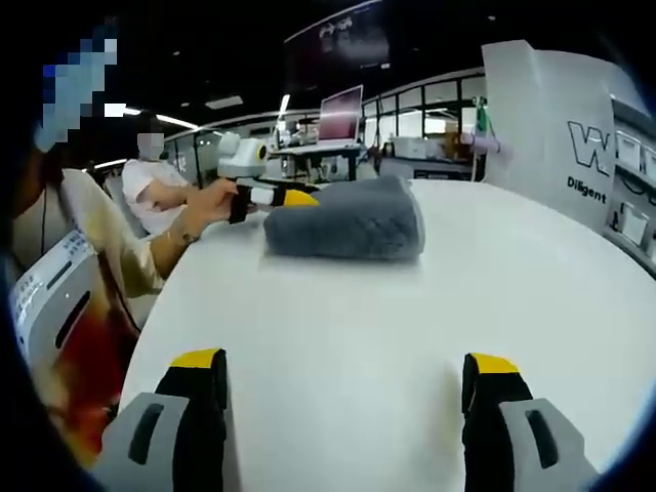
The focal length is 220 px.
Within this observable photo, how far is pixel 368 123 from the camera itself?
5.408 meters

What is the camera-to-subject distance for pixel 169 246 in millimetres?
297

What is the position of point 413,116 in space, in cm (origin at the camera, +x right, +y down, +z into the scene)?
(162.9, -309.8, 390.6)

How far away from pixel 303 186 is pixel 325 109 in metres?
0.746

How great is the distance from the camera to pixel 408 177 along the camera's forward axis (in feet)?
6.939

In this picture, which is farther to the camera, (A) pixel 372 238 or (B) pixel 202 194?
(B) pixel 202 194

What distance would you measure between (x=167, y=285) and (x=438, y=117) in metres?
4.652

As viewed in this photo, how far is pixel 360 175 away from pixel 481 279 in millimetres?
2703

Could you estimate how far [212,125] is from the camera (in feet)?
14.861

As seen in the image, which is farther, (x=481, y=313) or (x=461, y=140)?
(x=461, y=140)

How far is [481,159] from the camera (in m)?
2.112

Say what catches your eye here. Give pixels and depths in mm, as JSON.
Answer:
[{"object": "towel", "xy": [349, 220], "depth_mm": 221}]

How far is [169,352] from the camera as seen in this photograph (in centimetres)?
12.3

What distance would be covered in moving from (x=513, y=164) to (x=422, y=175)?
120.4cm

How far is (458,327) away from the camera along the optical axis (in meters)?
0.149

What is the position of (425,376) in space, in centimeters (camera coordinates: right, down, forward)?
(5.4, 7.7, 11.5)

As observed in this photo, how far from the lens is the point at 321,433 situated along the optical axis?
0.086 meters
